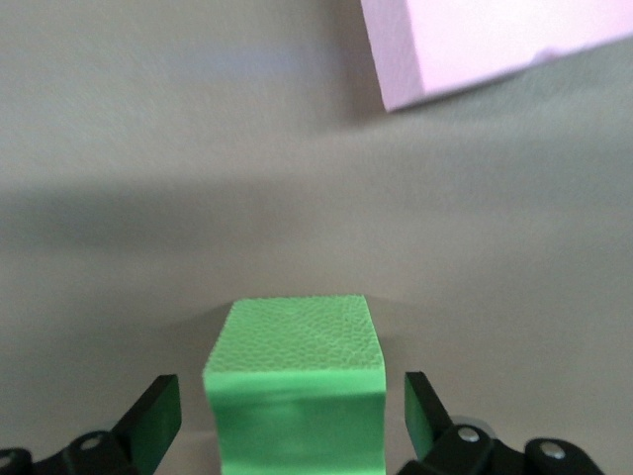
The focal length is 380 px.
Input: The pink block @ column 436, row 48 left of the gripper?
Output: No.
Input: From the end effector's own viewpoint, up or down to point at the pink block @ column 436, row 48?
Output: up
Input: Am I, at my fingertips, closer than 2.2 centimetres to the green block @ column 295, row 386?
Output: No.
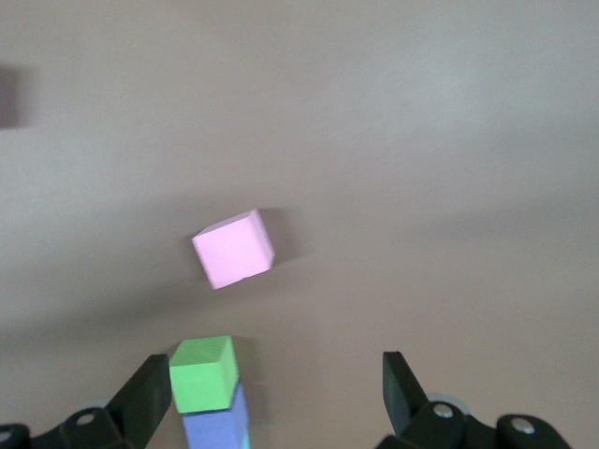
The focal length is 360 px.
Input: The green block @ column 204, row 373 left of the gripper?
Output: Yes.
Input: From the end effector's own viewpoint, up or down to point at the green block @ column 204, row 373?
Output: down
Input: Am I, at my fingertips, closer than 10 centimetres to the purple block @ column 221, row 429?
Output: No.
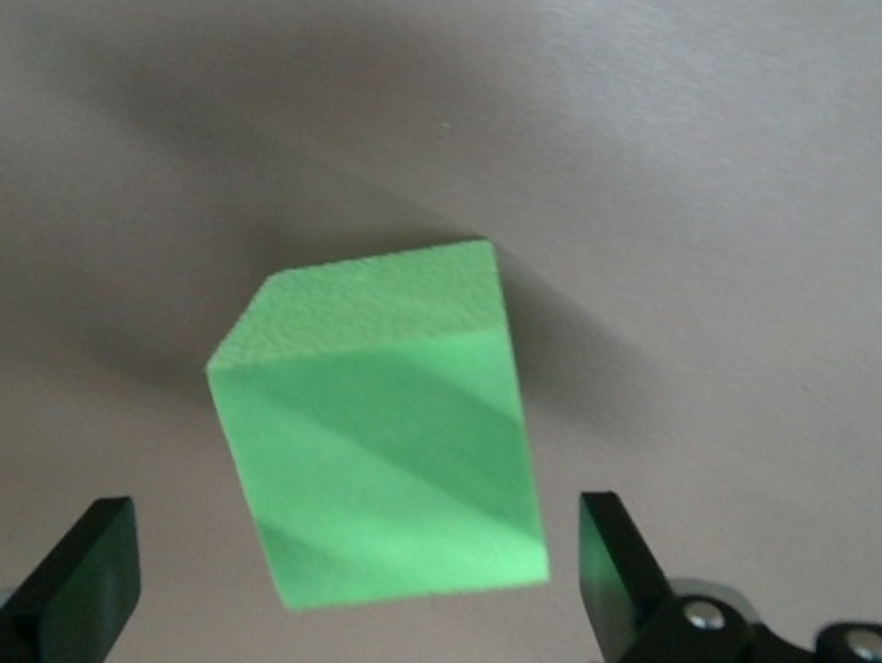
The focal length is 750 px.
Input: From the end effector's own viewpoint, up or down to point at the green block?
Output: up
